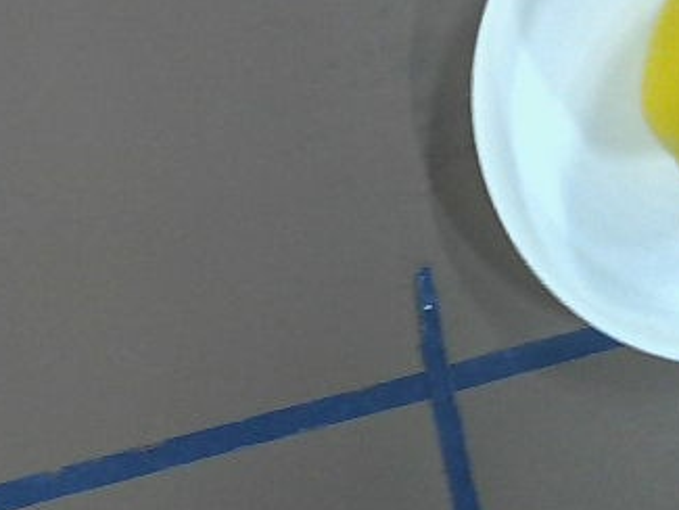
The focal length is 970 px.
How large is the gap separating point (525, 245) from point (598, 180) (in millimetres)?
39

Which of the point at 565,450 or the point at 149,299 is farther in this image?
the point at 565,450

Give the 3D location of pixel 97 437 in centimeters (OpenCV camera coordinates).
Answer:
(-8.4, 6.3, 33.4)

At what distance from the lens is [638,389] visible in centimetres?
37.1

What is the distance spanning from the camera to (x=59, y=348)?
33.1 centimetres

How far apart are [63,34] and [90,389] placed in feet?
0.41

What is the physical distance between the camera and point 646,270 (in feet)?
1.20

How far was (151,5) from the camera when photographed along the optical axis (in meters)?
0.34

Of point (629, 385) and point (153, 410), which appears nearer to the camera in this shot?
point (153, 410)

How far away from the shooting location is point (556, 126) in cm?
35.6

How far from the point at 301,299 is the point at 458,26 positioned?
0.12m

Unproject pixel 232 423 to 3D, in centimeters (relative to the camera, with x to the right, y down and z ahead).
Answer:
(-3.8, 5.9, 34.3)

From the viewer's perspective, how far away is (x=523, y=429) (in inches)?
14.27

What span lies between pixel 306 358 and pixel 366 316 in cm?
2.6

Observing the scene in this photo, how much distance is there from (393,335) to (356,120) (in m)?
0.08

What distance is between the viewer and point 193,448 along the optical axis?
34.0 cm

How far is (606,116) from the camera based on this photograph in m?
0.36

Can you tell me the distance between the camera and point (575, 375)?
0.37 metres

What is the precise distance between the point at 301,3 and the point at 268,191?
0.226ft

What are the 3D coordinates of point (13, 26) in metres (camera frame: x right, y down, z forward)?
(-0.113, -0.079, 0.326)

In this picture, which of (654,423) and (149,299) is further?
(654,423)
